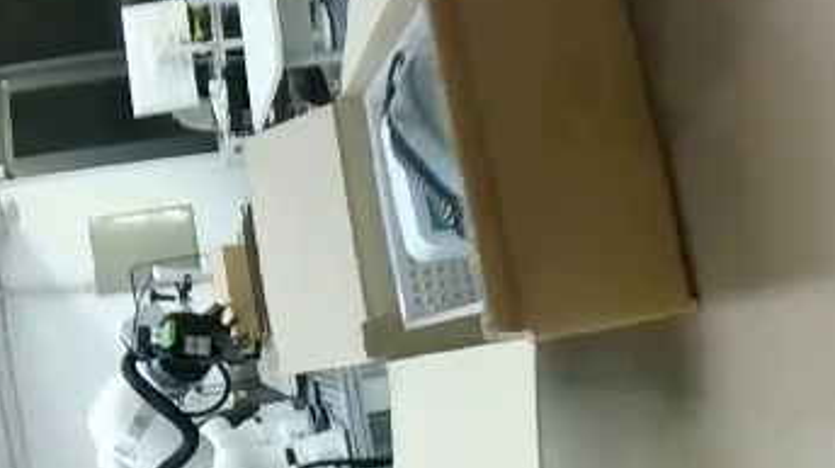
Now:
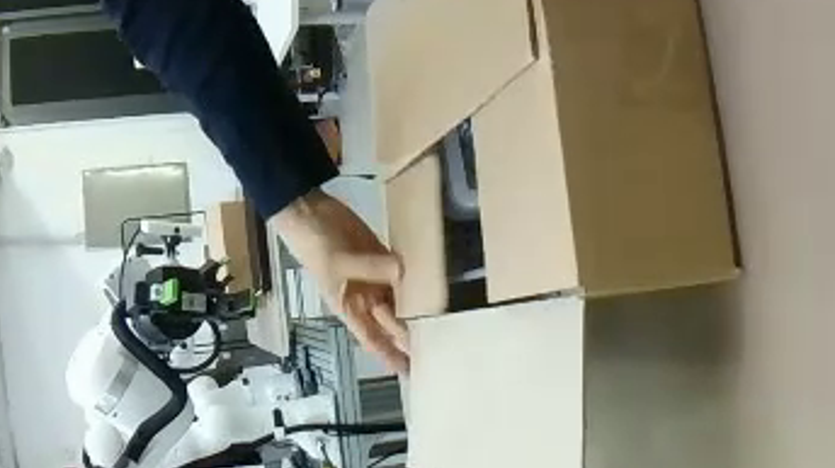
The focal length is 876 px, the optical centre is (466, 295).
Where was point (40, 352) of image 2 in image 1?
[55, 402]
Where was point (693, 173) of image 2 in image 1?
[639, 207]
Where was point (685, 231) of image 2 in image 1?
[634, 266]
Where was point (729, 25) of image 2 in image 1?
[667, 55]
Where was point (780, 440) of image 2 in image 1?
out of view
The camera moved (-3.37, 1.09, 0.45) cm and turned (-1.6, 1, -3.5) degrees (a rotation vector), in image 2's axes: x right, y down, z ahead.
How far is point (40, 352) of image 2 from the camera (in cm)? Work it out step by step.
Match in image 1: (55, 402)
Lens distortion: too large to triangulate
Estimated depth ≈ 562.6 cm
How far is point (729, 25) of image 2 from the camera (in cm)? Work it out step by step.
Match in image 1: (667, 55)
Lens distortion: too large to triangulate
Estimated depth ≈ 44.5 cm
